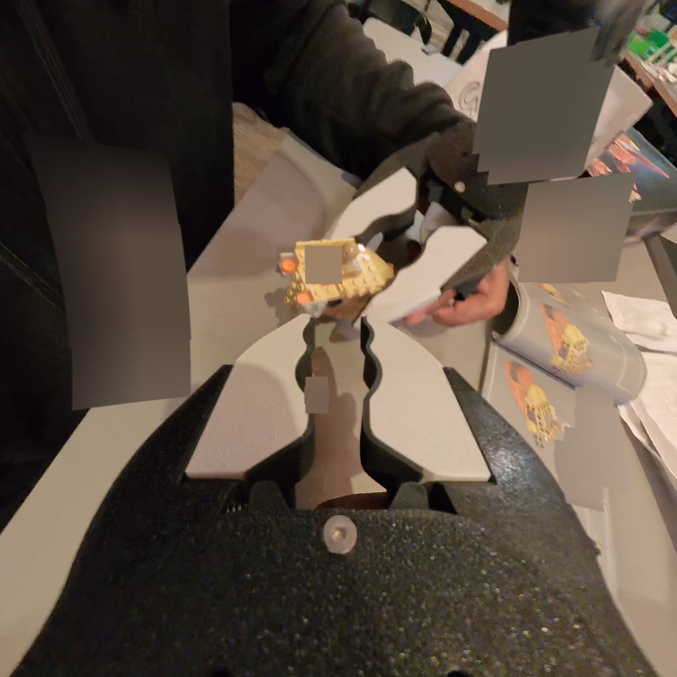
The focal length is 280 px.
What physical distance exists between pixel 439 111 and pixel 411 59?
42.3cm

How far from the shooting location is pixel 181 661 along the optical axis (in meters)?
0.04

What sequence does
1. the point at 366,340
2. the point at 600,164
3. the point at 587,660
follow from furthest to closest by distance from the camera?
the point at 600,164 → the point at 366,340 → the point at 587,660

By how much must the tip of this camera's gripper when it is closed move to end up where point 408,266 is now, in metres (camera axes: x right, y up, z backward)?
(0.042, 0.033, -0.025)

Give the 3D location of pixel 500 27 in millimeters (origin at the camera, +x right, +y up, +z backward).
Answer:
(705, 1356, -1238)

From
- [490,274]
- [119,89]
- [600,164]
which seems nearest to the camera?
[119,89]

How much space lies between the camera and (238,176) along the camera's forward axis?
1.40 meters

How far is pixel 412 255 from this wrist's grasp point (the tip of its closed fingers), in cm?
12.0

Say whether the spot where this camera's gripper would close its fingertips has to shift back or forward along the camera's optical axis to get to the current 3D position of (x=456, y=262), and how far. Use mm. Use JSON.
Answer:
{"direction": "forward", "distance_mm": 21}

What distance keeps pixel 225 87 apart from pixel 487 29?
5.910 feet

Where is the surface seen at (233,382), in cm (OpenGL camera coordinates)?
(-3.2, -1.4, -8.7)

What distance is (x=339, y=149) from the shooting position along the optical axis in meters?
0.30

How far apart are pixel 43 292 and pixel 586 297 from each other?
488 millimetres

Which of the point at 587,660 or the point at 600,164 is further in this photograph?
the point at 600,164

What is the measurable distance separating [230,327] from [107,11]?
6.39 inches

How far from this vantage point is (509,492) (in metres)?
0.06

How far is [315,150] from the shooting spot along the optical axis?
1.039 ft

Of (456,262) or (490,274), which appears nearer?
(456,262)

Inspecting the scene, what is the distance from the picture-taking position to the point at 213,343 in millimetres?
196

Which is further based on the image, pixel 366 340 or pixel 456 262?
pixel 456 262

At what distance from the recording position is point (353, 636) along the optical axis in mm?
39

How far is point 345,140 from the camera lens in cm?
29.0

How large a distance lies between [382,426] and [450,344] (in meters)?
0.20

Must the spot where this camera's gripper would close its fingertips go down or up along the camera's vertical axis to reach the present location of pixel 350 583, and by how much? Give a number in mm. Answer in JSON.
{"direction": "down", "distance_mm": 48}

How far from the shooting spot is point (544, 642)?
0.128 ft

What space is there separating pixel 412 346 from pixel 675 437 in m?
0.33

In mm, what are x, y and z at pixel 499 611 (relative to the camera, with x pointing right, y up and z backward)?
(24, -40, -42)
